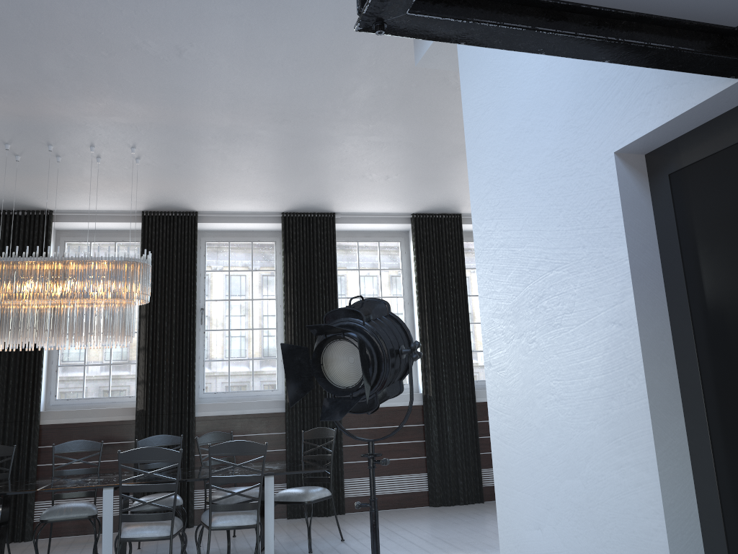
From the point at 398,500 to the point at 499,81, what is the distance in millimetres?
5487

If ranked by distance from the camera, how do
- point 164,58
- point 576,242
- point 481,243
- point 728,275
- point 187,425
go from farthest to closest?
point 187,425
point 164,58
point 481,243
point 576,242
point 728,275

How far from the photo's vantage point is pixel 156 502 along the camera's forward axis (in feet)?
17.4

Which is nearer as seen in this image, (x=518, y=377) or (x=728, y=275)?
(x=728, y=275)

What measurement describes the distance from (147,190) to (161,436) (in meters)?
2.37

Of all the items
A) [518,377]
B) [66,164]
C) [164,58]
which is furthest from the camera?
[66,164]

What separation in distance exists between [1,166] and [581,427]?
540 centimetres

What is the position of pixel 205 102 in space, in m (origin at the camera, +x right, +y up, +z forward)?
(-1.16, 1.06, 4.55)

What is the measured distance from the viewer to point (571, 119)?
2.15m

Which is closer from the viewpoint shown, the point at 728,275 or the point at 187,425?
the point at 728,275

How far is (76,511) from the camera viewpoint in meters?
5.08

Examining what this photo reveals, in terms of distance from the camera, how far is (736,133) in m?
1.65

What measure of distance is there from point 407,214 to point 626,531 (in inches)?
234

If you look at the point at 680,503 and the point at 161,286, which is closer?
the point at 680,503

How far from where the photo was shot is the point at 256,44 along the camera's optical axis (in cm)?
385

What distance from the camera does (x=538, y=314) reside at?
233 centimetres

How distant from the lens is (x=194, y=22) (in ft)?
11.8

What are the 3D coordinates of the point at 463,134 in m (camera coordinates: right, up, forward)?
(0.79, 0.98, 5.35)

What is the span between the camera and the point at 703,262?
1.75m

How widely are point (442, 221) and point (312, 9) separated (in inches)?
174

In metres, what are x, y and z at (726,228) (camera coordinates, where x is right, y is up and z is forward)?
(0.94, 0.06, 1.68)

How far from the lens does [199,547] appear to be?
465 centimetres

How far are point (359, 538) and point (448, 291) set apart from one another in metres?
2.96
